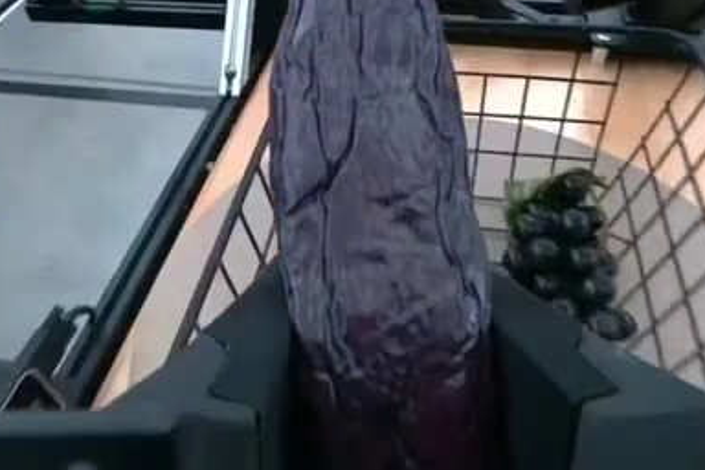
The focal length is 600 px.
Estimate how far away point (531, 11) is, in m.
0.552
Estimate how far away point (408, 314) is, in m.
0.077
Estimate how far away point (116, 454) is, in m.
0.034
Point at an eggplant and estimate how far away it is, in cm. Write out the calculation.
Pixel: (377, 167)
Endpoints: (274, 193), (466, 176)
Apparent size = √((466 − 274)² + (193 − 176)²) = 193 px
True size ≈ 2.8 cm
Distance = focal length × true size ÷ apparent size = 600 × 2.8 ÷ 193 = 8.7 cm
